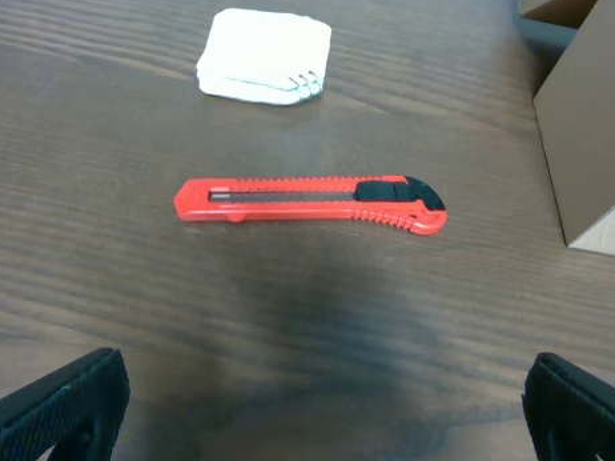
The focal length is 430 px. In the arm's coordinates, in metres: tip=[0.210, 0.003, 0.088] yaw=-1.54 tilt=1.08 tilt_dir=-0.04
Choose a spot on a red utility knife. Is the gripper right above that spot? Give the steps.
Red utility knife: at (390, 200)
Where the gripper would land: (289, 444)
Error right in the image ≈ 0.049 m
Error up in the image ≈ 0.121 m
Image right, in the arm's axes = (cos(yaw), sin(yaw)) = (cos(-1.54), sin(-1.54)) = (0.031, -1.000)
Image up, in the arm's axes = (-sin(yaw), cos(yaw)) = (1.000, 0.031)
Move = error right × image right + error up × image up = 0.049 × (0.031, -1.000) + 0.121 × (1.000, 0.031) = (0.123, -0.045) m
New position = tip + move = (0.210, 0.003) + (0.123, -0.045) = (0.333, -0.042) m
Length of the move = √(0.123² + (-0.045)²) = 0.131 m
Lined up (within 0.02 m)? 0.131 ≥ 0.02, so no
